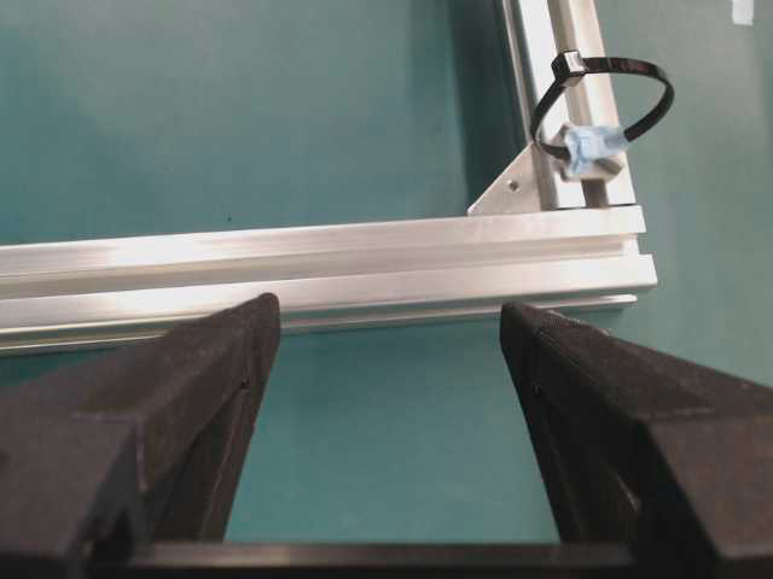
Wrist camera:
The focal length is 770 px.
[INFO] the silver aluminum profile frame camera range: 0.25 m.
